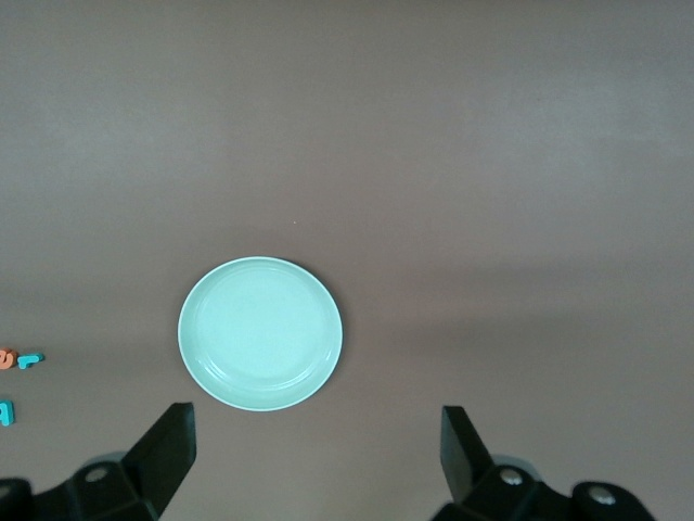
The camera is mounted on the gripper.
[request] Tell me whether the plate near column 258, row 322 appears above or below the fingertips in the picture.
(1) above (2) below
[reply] 1
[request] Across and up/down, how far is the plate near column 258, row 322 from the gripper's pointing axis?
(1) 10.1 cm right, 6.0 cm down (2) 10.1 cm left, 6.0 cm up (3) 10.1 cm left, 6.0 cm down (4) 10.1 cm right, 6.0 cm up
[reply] 3
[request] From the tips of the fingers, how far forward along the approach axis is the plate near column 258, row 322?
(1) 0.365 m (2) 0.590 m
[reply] 1
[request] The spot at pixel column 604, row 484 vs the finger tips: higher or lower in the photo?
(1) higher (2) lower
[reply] 2
